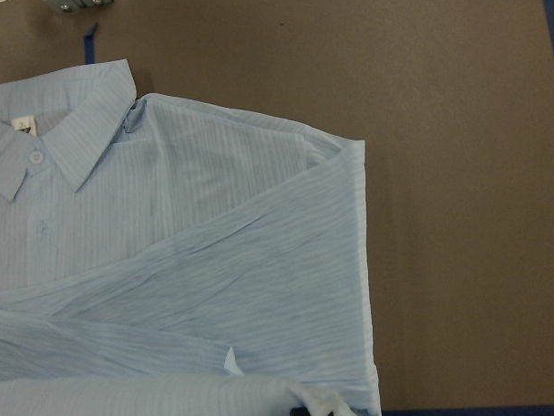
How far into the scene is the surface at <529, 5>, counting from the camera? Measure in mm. 333 mm.
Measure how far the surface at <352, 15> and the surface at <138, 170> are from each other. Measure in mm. 225 mm.
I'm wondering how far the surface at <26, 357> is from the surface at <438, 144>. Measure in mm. 375 mm.
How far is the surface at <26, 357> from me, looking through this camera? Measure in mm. 348 mm.
